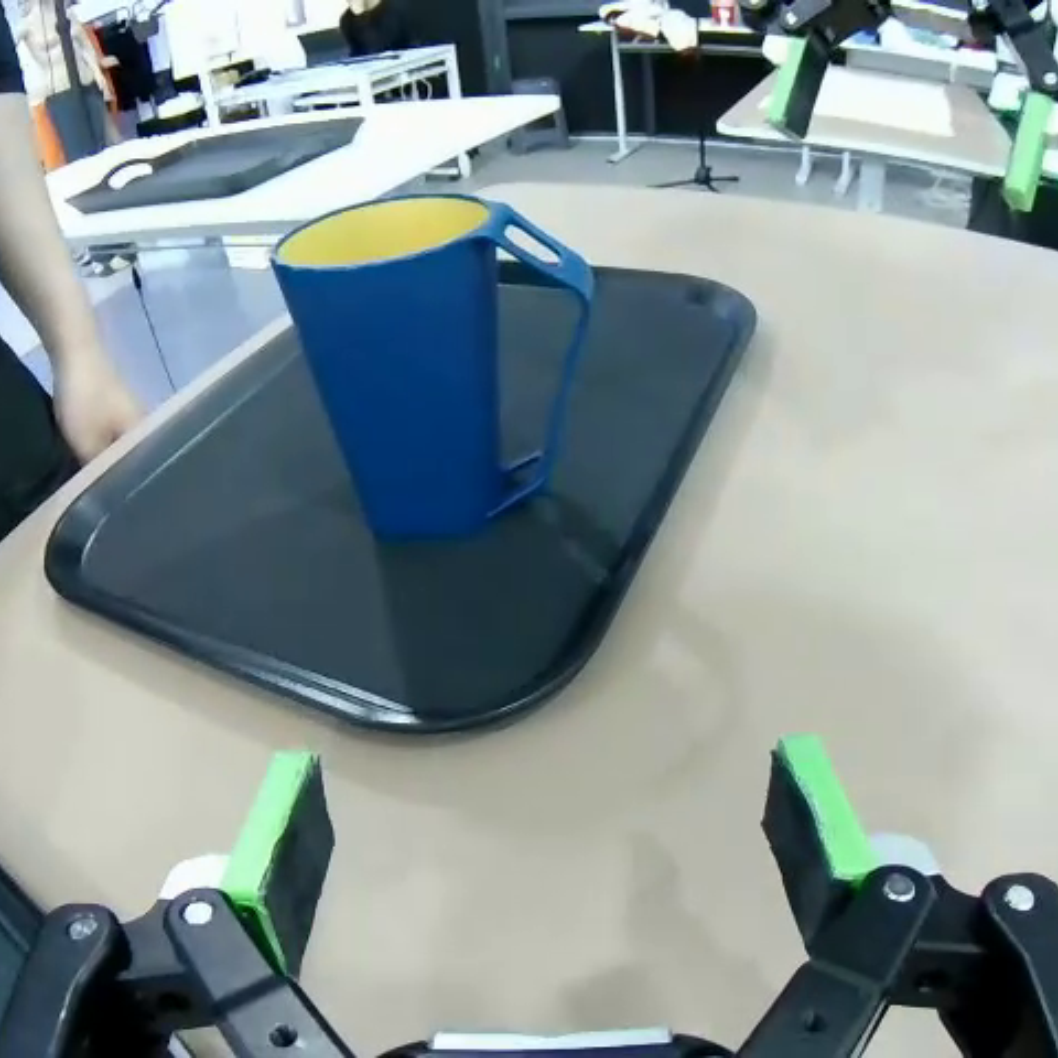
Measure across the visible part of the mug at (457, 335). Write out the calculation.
Actual size ≈ 12.9 cm
Endpoints: (405, 196), (519, 502)
Apparent size = √((519 − 405)² + (502 − 196)²) = 327 px
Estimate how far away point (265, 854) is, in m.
0.108
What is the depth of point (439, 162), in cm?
86.0
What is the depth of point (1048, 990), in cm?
7.1
